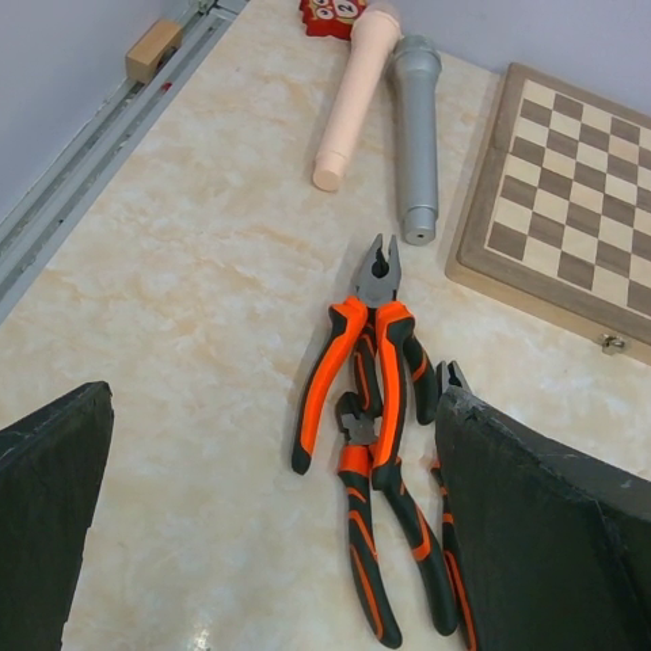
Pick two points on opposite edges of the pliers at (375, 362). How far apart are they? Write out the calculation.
Physical size ≈ 8.4 cm
Opposite edges: (324, 349), (434, 377)
Size in pixels = √((434 - 324)² + (377 - 349)²) = 114 px
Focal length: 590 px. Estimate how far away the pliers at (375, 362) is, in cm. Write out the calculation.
Distance from the camera = focal length × physical size / size in pixels = 590 × 8.4 / 114 = 43.5 cm
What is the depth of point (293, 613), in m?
0.347
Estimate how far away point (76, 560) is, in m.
0.126
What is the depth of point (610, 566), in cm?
7.2
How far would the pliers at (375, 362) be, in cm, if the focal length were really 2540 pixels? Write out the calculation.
Distance from the camera = focal length × physical size / size in pixels = 2540 × 8.4 / 114 = 187.2 cm
